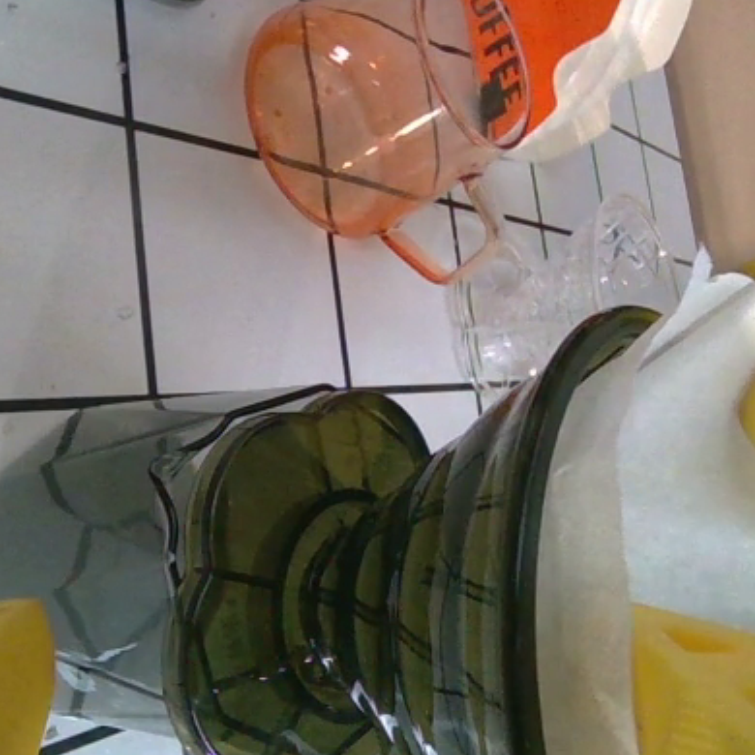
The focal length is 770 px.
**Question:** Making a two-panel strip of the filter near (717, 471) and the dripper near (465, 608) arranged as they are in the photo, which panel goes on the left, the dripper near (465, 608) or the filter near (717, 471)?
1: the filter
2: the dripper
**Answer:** 2

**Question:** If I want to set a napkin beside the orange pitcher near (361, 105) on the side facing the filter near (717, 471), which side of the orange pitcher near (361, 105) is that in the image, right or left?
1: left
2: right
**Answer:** 2

